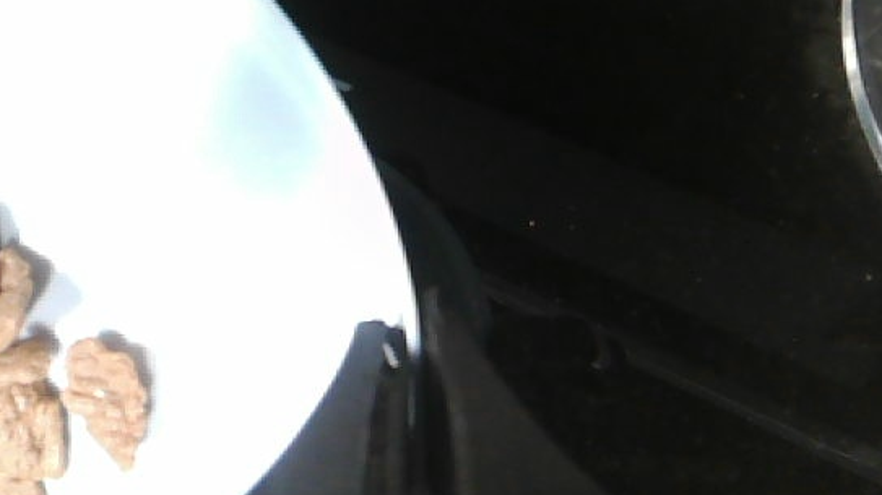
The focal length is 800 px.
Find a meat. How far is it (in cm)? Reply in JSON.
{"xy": [104, 390], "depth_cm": 14.5}
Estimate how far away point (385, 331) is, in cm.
10.7
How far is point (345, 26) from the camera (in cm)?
22.3
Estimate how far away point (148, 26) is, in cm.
13.1
